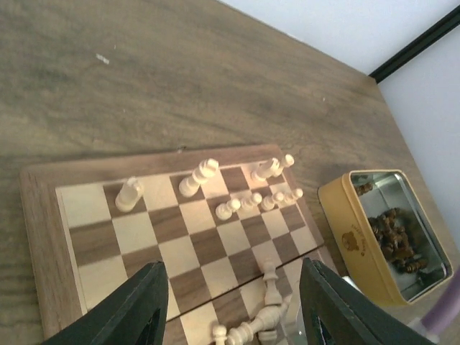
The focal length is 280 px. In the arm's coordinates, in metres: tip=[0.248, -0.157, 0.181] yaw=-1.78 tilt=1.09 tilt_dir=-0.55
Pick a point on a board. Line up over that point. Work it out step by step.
Board: at (211, 255)
Spot straight below the gripper: (117, 318)
Gap right in the picture ≈ 0.067 m
Gap up in the picture ≈ 0.053 m
Picture right, in the arm's axes = (cos(yaw), sin(yaw)) = (cos(-1.78), sin(-1.78)) = (-0.208, -0.978)
Picture up, in the arm's axes = (-sin(yaw), cos(yaw)) = (0.978, -0.208)
Move = gap right × picture right + gap up × picture up = 0.067 × (-0.208, -0.978) + 0.053 × (0.978, -0.208) = (0.038, -0.077) m
Target = tip + move = (0.248, -0.157) + (0.038, -0.077) = (0.286, -0.234) m
Length of the move = √(0.038² + (-0.077)²) = 0.086 m
Lined up before moving (within 0.02 m)? 0.086 ≥ 0.02, so no
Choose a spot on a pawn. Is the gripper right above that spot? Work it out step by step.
Pawn: at (131, 192)
Spot straight below the gripper: (117, 318)
Gap right in the picture ≈ -0.018 m, after correcting for the viewing angle (in raw pixels, the point is right of the landing spot)
Gap up in the picture ≈ 0.080 m
Picture right, in the arm's axes = (cos(yaw), sin(yaw)) = (cos(-1.78), sin(-1.78)) = (-0.208, -0.978)
Picture up, in the arm's axes = (-sin(yaw), cos(yaw)) = (0.978, -0.208)
Move = gap right × picture right + gap up × picture up = -0.018 × (-0.208, -0.978) + 0.080 × (0.978, -0.208) = (0.082, 0.001) m
Target = tip + move = (0.248, -0.157) + (0.082, 0.001) = (0.330, -0.156) m
Length of the move = √(0.082² + 0.001²) = 0.082 m
Lined up (within 0.02 m)? 0.082 ≥ 0.02, so no
